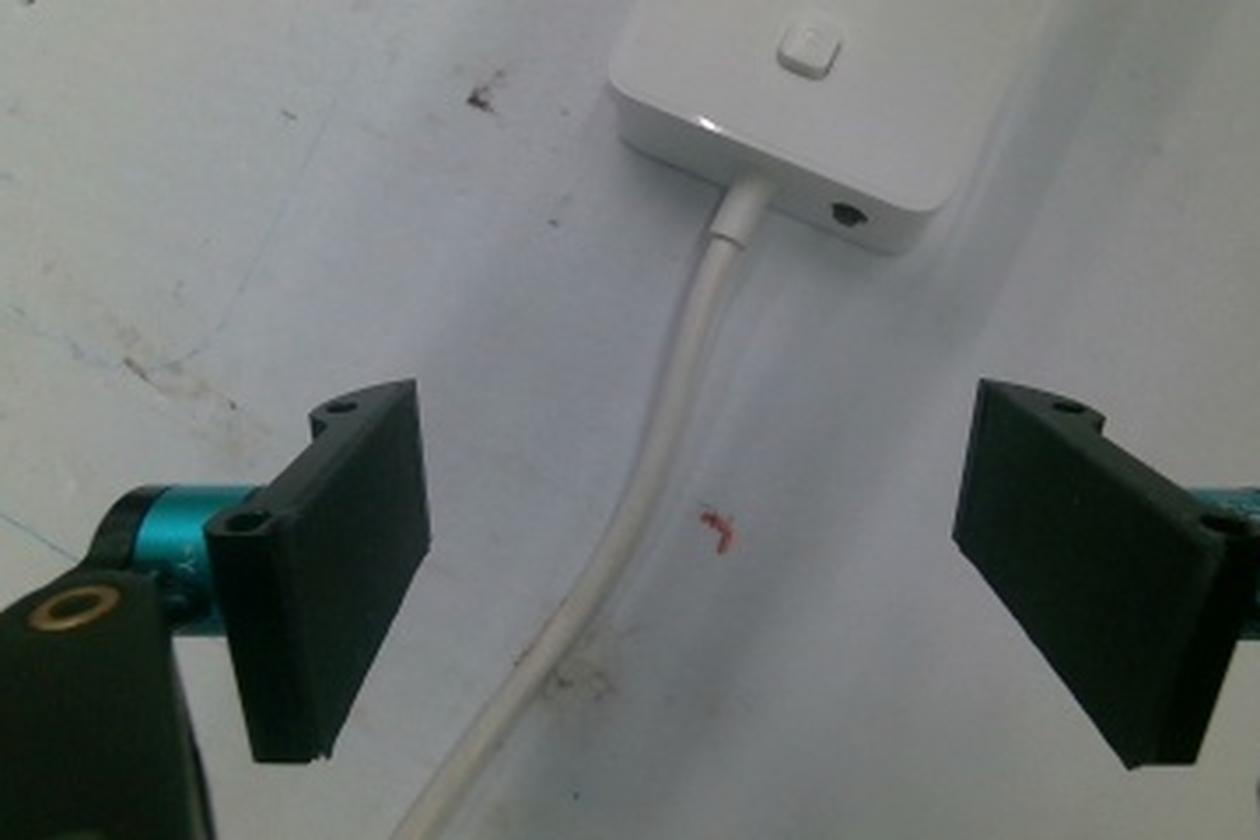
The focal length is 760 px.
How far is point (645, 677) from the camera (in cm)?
19.2
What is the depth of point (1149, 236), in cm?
18.7
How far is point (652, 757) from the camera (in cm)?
19.0
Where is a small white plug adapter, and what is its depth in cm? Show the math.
Pixel: (831, 96)
Edge pixels: (621, 126), (988, 126)
Span in the image = 988 - 621 = 367 px
True span ~ 8.5 cm
Depth = focal length * true span / span in the image = 760 * 8.5 / 367 = 17.6 cm
